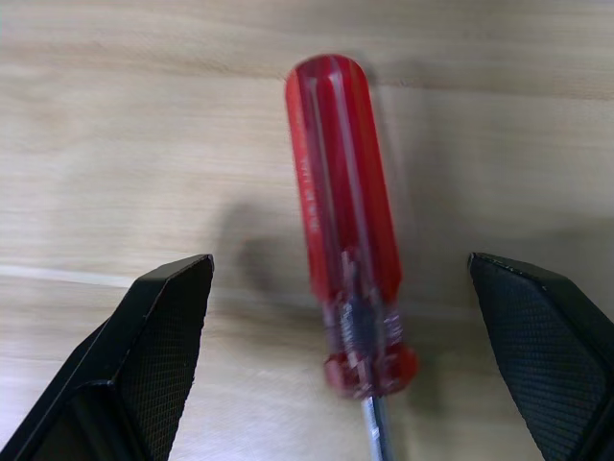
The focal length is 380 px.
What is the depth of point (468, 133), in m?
0.112
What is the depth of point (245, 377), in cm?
10.4
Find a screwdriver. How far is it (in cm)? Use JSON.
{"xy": [355, 263], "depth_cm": 9.4}
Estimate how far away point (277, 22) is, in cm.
12.5
